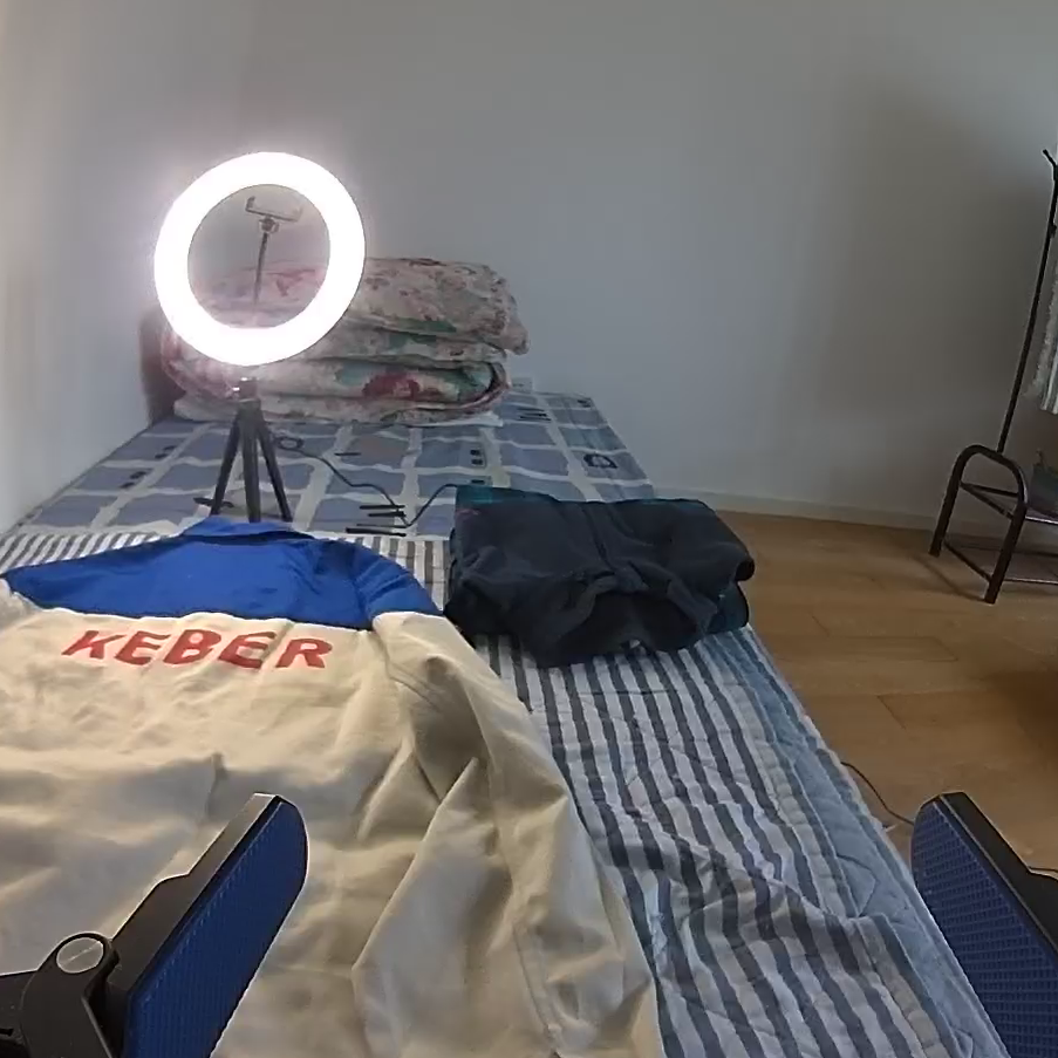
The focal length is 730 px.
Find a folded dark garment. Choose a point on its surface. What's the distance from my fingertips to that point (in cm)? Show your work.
Where the fingertips would meet: pixel (616, 787), depth ≈ 12.9 cm
Folded dark garment: pixel (600, 573), depth ≈ 74.1 cm
Forward = object depth - fingertip depth = 74.1 - 12.9 = 61.2 cm
Right of the fingertips ≈ -1.1 cm
Down from the fingertips ≈ -5.1 cm
Distance = sqrt(forward^2 + right^2 + down^2) = sqrt(61.2^2 + (-1.1)^2 + (-5.1)^2) = 61.4 cm
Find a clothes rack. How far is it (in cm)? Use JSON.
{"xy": [1045, 270], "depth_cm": 200.5}
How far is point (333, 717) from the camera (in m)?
0.533
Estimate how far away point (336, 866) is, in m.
0.411
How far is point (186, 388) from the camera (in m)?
1.321
